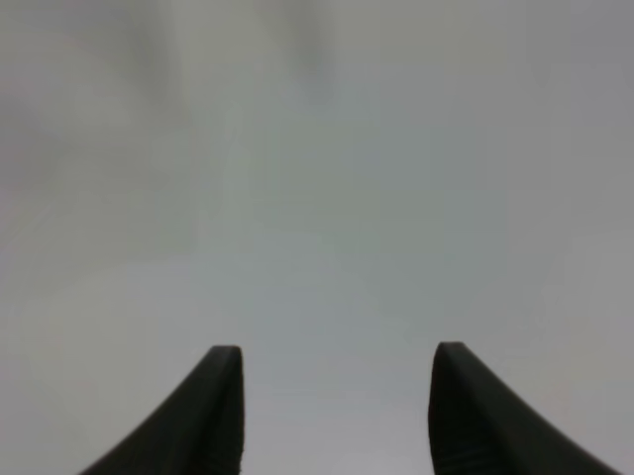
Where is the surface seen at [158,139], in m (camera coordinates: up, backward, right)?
(0.026, -0.154, -0.042)

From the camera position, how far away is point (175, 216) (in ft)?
0.511

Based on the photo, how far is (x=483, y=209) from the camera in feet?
0.539

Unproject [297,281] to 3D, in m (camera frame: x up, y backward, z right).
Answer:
(-0.011, -0.161, -0.007)

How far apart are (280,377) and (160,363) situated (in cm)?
3.2

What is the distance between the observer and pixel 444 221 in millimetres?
164

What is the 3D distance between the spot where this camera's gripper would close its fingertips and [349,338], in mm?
41

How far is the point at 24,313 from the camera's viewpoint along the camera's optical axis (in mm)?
155

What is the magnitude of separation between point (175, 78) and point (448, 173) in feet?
0.246

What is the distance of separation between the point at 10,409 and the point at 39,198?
56 mm

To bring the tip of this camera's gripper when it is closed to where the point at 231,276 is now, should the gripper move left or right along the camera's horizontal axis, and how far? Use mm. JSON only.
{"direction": "left", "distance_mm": 28}

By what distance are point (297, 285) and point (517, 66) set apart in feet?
0.271

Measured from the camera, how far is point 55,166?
0.497ft

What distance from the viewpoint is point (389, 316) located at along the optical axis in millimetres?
165

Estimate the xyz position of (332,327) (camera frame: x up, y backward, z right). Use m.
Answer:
(-0.023, -0.164, 0.003)

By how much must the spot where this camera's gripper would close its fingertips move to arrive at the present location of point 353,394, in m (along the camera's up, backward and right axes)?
(-0.012, -0.043, 0.005)

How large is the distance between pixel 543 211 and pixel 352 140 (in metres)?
0.056

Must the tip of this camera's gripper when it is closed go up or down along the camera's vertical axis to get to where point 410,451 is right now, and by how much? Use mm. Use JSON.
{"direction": "down", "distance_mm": 29}

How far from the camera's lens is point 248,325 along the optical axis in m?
0.162

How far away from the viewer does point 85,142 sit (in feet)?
0.497

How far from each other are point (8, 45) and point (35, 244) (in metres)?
0.049

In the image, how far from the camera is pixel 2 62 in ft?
0.481
